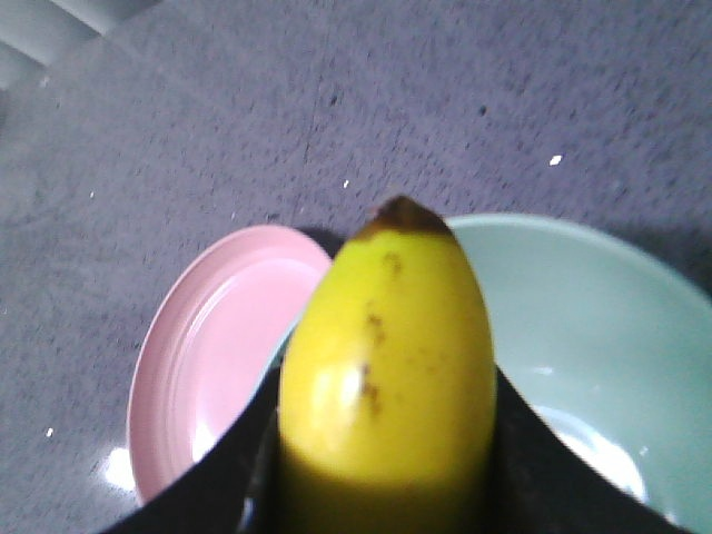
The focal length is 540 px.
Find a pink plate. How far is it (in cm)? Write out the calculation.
Pixel: (220, 323)
Endpoints: (133, 473), (280, 226)
Apparent span = sqrt((280 - 133)^2 + (473 - 226)^2) = 287 px
Real span: about 19.6 cm
Depth = focal length * real span / apparent span = 540 * 19.6 / 287 = 36.9 cm
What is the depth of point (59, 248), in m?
0.610
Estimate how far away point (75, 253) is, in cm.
58.4
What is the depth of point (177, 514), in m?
0.063
